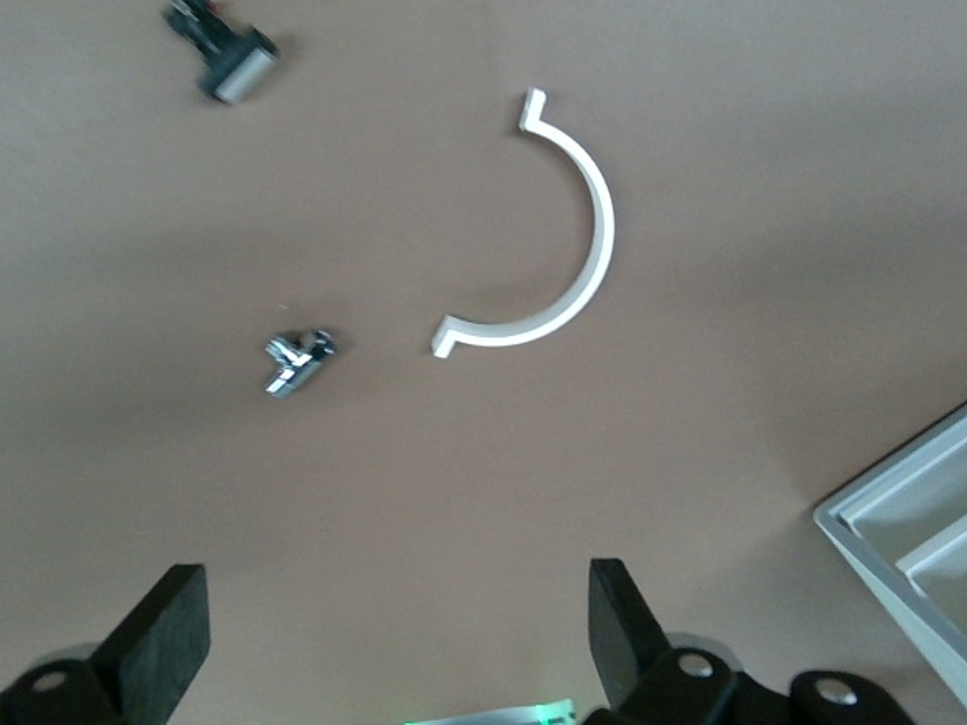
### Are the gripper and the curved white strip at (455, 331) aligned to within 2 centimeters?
No.

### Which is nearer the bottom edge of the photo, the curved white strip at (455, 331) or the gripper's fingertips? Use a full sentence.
The gripper's fingertips are closer to the bottom edge than the curved white strip at (455, 331).

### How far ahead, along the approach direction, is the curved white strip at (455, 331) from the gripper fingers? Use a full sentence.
Ignoring sideways offset, the curved white strip at (455, 331) is ahead of the fingertips along the gripper's pointing direction by 30.8 centimeters.

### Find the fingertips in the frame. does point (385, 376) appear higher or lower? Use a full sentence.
Point (385, 376) is higher in the frame.

